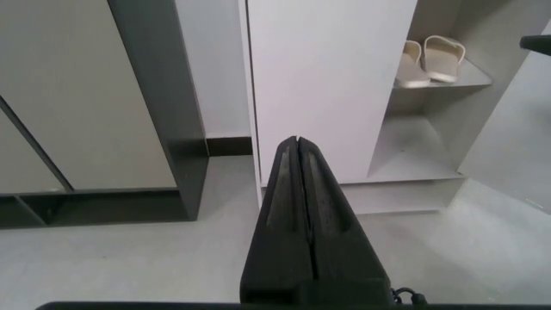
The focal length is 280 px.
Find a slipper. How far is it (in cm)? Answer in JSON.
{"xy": [444, 50], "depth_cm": 59.3}
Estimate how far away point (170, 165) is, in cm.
59.9
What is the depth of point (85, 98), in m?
0.484
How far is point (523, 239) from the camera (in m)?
0.682
